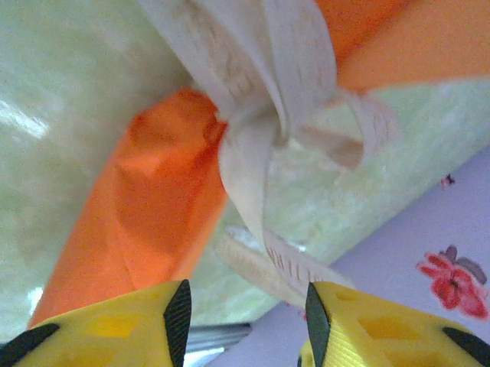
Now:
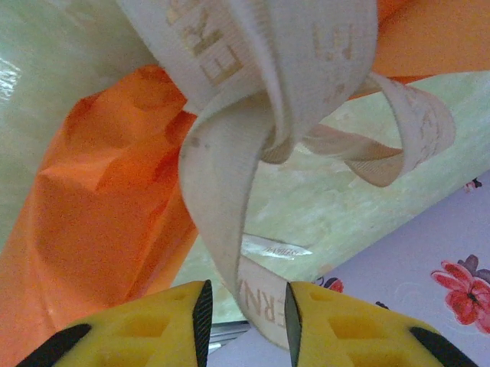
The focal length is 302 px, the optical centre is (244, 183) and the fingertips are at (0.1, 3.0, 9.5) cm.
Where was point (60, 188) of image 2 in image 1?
[129, 174]
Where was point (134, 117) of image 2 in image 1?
[179, 125]
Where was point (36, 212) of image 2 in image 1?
[113, 191]
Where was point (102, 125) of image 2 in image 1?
[156, 131]
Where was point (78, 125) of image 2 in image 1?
[137, 131]
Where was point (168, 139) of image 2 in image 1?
[204, 140]
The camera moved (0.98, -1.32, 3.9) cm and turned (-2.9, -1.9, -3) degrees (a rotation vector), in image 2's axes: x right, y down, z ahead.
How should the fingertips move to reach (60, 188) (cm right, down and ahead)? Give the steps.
Match in image 1: (129, 174)
Lens distortion: small
Without the rotation = (129, 174) rotated by (2.9, 1.9, 3) degrees = (141, 153)
Shift in x = 141 - 60 = 81 px
Pixels from centre = 141 - 244 = -103 px
Depth = (focal length × move right - pixels from centre × move ahead) / shift = (302 × 0.98 - (-103) × 3.9) / 81 = (295.96 - (-401.7)) / 81 = 697.66 / 81 = 8.6 cm
Right of the camera = (x - centre x) × depth / focal length = (60 - 244) × 8.6 / 302 = -5.2 cm
Down from the camera = (y - centre y) × depth / focal length = (188 - 183) × 8.6 / 302 = 0.1 cm
Offset = (right, down, depth) - fingertips = (-5.2, 0.1, 8.6) - (0.1, 3.0, 9.5) = (-5.3, -2.9, -0.9) cm
Would closing now pinch that exact spot? no
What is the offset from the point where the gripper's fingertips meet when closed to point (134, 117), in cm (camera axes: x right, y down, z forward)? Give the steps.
Match in image 1: (179, 125)
Lens distortion: small
Without the rotation = (179, 125) rotated by (2.9, 1.9, 3) degrees = (192, 106)
Shift in x = 192 - 134 = 58 px
Pixels from centre = 192 - 244 = -52 px
Depth = (focal length × move right - pixels from centre × move ahead) / shift = (302 × 0.98 - (-52) × 3.9) / 58 = (295.96 - (-202.8)) / 58 = 498.76 / 58 = 8.6 cm
Right of the camera = (x - centre x) × depth / focal length = (134 - 244) × 8.6 / 302 = -3.1 cm
Down from the camera = (y - centre y) × depth / focal length = (117 - 183) × 8.6 / 302 = -1.9 cm
Offset = (right, down, depth) - fingertips = (-3.1, -1.9, 8.6) - (0.1, 3.0, 9.5) = (-3.2, -4.9, -0.9) cm
Would closing now pinch that exact spot? no
